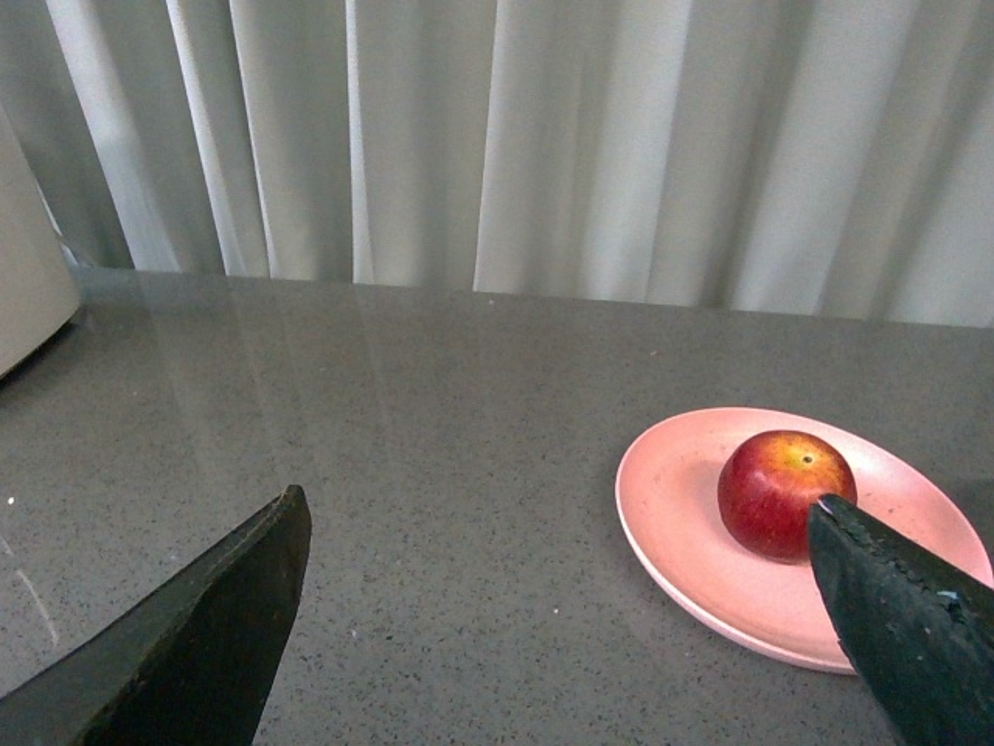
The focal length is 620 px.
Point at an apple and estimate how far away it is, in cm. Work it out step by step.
Pixel: (781, 470)
Edges: (739, 542), (824, 441)
Size in the image = √((824 − 739)² + (542 − 441)²) = 132 px
Actual size ≈ 8.1 cm
Distance from the camera = focal length × actual size ÷ size in the image = 620 × 8.1 ÷ 132 = 38.0 cm
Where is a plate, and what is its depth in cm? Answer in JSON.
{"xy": [671, 544], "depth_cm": 40.6}
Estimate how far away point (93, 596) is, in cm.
37.7
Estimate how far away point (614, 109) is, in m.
0.642
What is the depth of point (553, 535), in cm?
41.9
